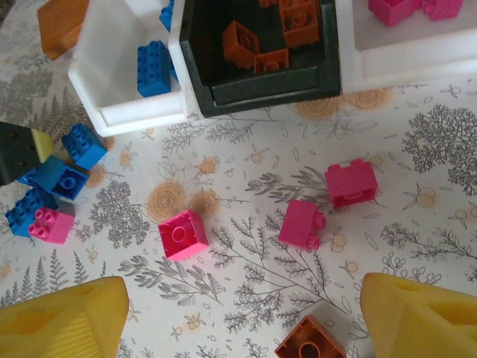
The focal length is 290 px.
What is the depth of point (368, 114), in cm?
24.2
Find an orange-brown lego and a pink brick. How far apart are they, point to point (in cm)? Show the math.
Orange-brown lego: pixel (239, 40), depth ~ 27.7 cm
Pink brick: pixel (182, 233), depth ~ 24.0 cm
Offset across the image ~ 18.3 cm
Depth offset = 27.7 - 24.0 = 3.7 cm
Straight-line distance = sqrt(offset across the image**2 + depth offset**2) = sqrt(18.3**2 + 3.7**2) = 18.7 cm
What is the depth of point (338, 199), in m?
0.21
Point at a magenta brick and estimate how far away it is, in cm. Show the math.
Location: (52, 225)
Edges: (35, 219), (68, 232)
Size in pixels = sqrt((68 - 35)**2 + (232 - 219)**2) = 35 px
Actual size ~ 3.5 cm
Distance = focal length * actual size / size in pixels = 290 * 3.5 / 35 = 29.0 cm
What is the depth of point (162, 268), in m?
0.26
